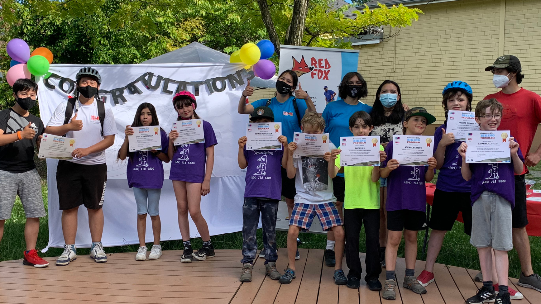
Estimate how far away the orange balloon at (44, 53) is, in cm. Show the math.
Opposite edges: (31, 52), (52, 60)
Real size ≈ 23.8 cm
Apparent size = √((52 − 31)² + (60 − 52)²) = 22 px
Focal length ≈ 490 px
Depth = focal length × real size ÷ apparent size = 490 × 23.8 ÷ 22 = 530.1 cm
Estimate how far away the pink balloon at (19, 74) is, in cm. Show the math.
Opposite edges: (6, 80), (29, 71)
Real size ≈ 24.1 cm
Apparent size = √((29 − 6)² + (80 − 71)²) = 25 px
Depth = focal length × real size ÷ apparent size = 490 × 24.1 ÷ 25 = 472.4 cm
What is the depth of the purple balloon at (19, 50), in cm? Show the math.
Opposite edges: (18, 38), (18, 61)
Real size ≈ 23.4 cm
Apparent size = 61 − 38 = 23 px
Depth = focal length × real size ÷ apparent size = 490 × 23.4 ÷ 23 = 498.5 cm
